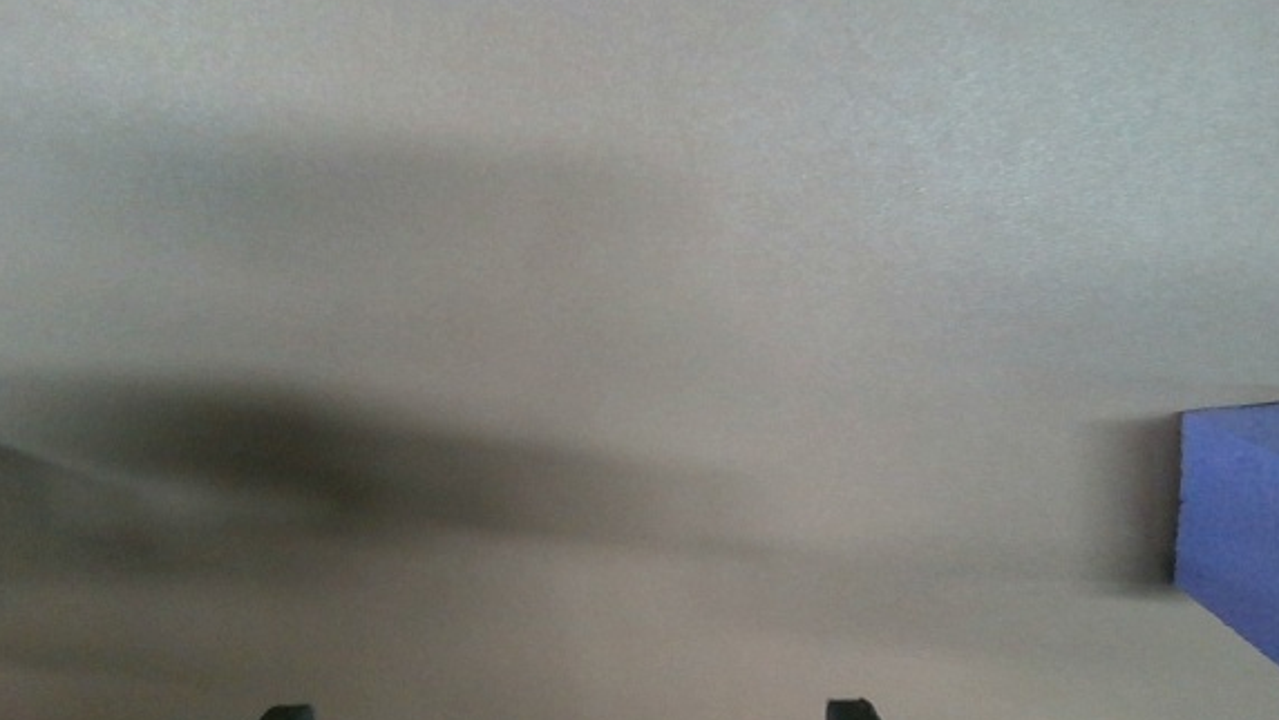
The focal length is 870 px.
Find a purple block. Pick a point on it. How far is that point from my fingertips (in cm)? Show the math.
Where the fingertips would meet: at (574, 712), depth: about 16.4 cm
Purple block: at (1259, 522), depth: about 23.2 cm
Ahead = object depth - fingertip depth = 23.2 - 16.4 = 6.8 cm
Right of the fingertips: about 18.1 cm
Down from the fingertips: about -2.6 cm
Distance = sqrt(ahead^2 + right^2 + down^2) = sqrt(6.8^2 + 18.1^2 + (-2.6)^2) = 19.5 cm
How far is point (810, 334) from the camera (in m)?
0.254
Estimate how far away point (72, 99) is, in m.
0.242
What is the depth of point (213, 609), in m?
0.284
